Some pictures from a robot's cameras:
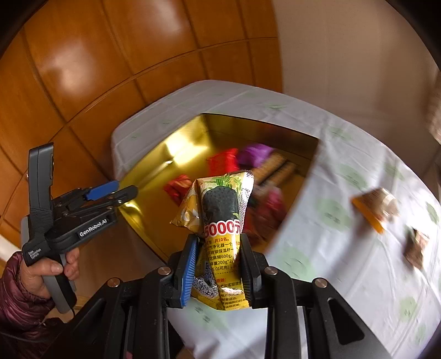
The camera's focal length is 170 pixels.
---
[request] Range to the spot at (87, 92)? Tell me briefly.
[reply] 47.5 centimetres from the camera.
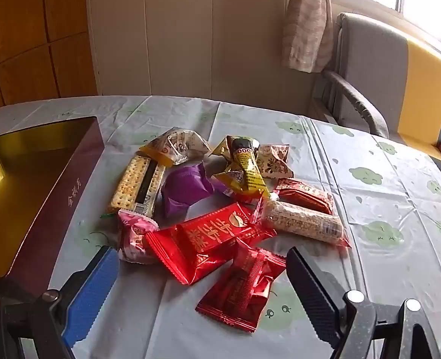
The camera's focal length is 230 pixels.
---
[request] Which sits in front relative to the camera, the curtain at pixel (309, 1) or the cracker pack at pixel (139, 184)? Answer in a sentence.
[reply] The cracker pack sits closer.
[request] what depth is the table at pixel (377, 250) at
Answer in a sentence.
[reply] It's 22.2 centimetres away.
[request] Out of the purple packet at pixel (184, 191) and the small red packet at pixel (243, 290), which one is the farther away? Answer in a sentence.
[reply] The purple packet is deeper.
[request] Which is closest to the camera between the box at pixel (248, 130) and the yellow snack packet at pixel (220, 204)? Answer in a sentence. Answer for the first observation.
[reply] It looks like the yellow snack packet is nearer.
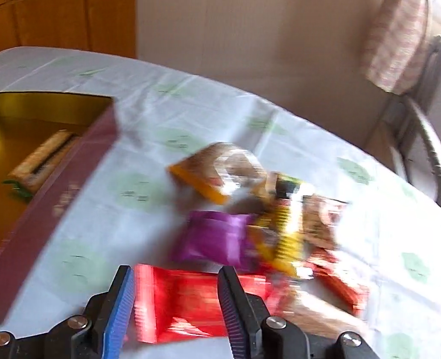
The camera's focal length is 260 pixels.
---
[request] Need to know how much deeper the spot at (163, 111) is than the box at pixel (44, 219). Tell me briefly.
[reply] By about 18.0 centimetres.
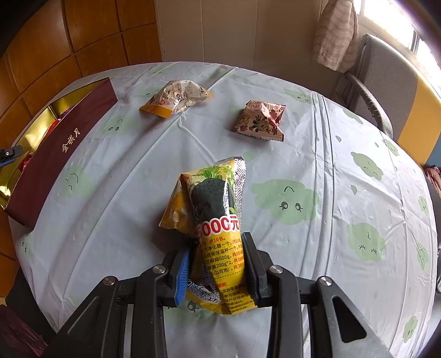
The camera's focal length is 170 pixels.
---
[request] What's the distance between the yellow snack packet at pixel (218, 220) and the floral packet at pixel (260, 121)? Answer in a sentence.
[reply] I'd say 12.4 centimetres.
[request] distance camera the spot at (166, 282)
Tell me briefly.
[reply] About 7.1 centimetres from the camera.
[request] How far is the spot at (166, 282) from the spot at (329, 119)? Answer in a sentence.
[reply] I'd say 30.1 centimetres.
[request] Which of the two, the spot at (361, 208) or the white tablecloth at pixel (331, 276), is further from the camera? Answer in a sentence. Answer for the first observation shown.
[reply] The spot at (361, 208) is further.
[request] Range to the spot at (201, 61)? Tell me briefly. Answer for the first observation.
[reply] Approximately 72.2 centimetres.
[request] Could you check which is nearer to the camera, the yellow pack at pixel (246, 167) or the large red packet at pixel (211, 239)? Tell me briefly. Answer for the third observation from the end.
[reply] Closer: the large red packet
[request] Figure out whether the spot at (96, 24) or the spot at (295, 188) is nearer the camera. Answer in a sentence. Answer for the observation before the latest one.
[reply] The nearer one is the spot at (295, 188).
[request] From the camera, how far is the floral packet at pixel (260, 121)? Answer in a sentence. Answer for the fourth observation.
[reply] The floral packet at pixel (260, 121) sits about 16.4 centimetres away.
